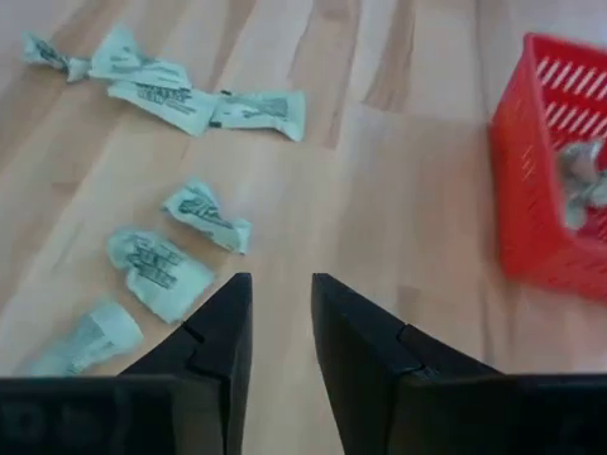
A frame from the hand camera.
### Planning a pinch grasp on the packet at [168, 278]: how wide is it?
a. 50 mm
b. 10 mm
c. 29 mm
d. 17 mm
c

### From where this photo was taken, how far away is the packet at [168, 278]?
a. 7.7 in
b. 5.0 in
a

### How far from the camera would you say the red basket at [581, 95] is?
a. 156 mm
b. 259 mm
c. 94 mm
b

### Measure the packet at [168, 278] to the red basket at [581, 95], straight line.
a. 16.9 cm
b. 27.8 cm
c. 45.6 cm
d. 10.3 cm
b

